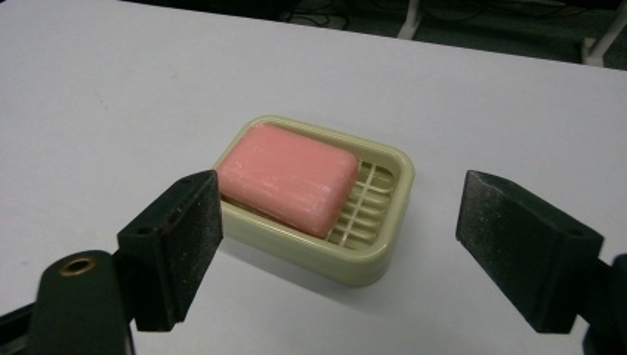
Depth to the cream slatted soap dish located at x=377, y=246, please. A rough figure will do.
about 169 mm
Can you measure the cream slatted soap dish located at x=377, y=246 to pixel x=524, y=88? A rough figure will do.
about 218 mm
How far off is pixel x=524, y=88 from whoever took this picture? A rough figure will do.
about 278 mm
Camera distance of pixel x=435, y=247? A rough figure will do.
about 199 mm
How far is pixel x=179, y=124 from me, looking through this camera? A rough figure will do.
about 283 mm
